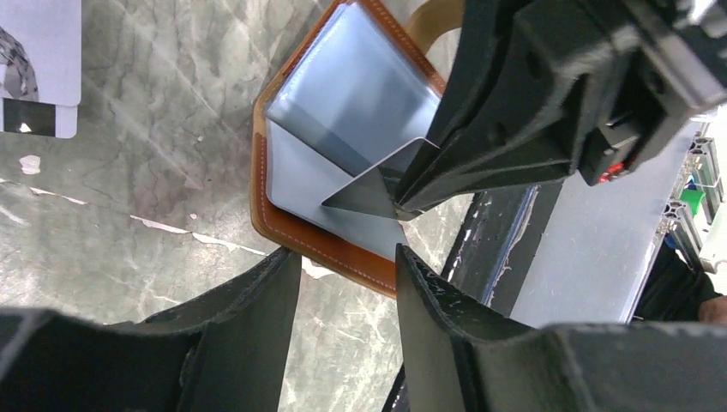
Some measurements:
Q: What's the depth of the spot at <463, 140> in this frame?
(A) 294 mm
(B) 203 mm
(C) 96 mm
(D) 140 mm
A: D
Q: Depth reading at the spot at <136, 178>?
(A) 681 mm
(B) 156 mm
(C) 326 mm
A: B
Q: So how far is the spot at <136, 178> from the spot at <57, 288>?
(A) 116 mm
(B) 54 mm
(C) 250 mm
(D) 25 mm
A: B
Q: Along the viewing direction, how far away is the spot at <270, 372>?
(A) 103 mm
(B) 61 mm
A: A
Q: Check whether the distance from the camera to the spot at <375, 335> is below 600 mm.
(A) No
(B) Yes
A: B
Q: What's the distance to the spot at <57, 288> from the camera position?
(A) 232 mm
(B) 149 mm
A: B
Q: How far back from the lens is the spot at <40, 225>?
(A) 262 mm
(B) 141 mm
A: B
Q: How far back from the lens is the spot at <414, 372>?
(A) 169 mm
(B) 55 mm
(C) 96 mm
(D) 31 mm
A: C
